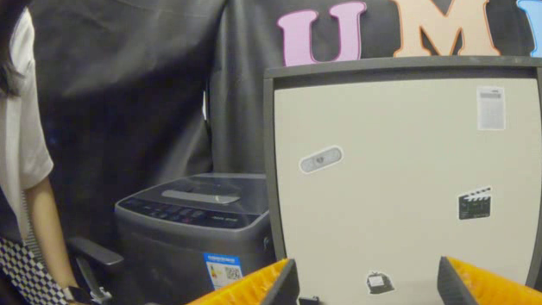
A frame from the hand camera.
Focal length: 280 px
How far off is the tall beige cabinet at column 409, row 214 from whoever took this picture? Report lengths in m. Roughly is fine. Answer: 0.31 meters
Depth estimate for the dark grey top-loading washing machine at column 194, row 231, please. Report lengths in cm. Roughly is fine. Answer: 43 centimeters
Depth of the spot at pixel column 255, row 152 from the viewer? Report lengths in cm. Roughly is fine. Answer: 95 centimeters
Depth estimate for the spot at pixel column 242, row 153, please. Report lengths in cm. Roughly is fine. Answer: 97 centimeters
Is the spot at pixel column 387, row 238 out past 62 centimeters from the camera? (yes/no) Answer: no
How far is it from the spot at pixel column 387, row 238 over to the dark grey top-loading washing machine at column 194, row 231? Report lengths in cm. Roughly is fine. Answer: 29 centimeters
